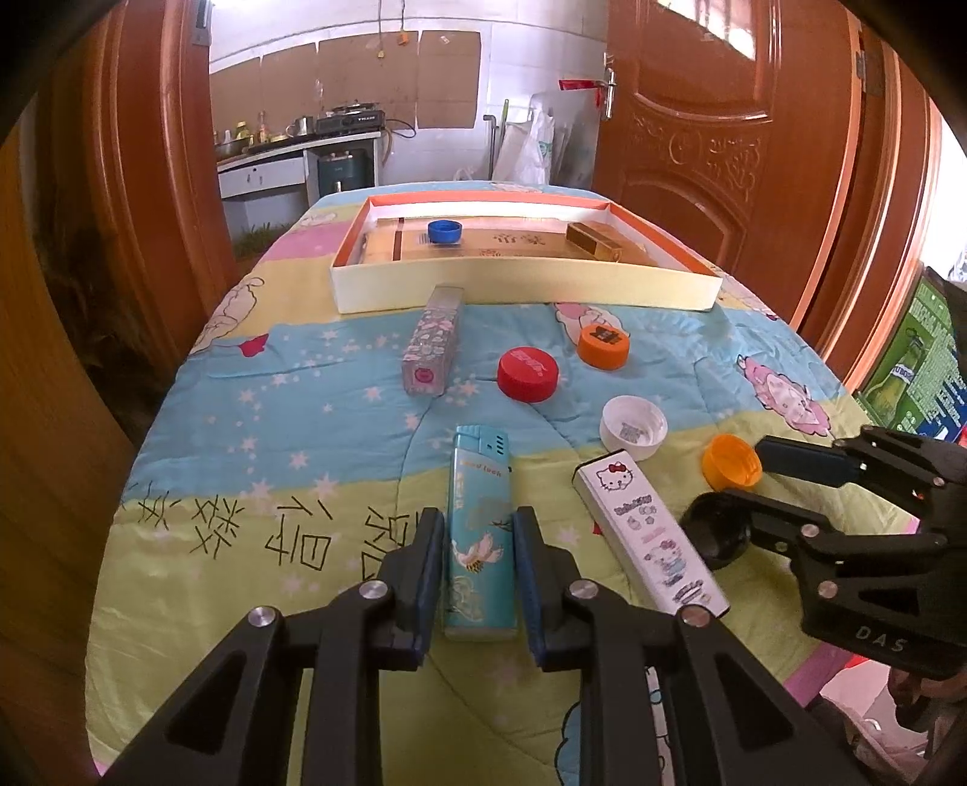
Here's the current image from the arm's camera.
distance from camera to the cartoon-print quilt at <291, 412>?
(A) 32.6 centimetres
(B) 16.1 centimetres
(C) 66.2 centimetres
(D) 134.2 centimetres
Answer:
(B)
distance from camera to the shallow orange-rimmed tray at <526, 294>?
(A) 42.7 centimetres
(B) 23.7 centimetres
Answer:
(B)
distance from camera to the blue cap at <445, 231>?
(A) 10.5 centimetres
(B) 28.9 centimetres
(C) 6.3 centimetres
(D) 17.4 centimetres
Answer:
(B)
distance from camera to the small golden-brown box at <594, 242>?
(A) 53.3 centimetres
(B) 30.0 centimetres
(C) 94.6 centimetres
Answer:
(B)
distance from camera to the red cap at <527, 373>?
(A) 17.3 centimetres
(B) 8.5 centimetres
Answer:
(A)
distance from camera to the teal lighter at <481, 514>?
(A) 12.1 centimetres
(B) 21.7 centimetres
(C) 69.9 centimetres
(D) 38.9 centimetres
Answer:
(A)
